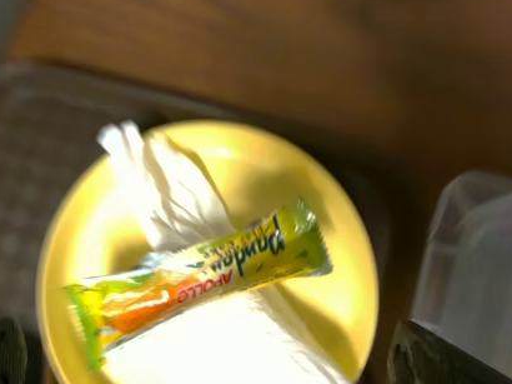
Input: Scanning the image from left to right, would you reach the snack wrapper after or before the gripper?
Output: Before
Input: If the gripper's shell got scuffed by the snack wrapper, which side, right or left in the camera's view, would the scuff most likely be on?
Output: Left
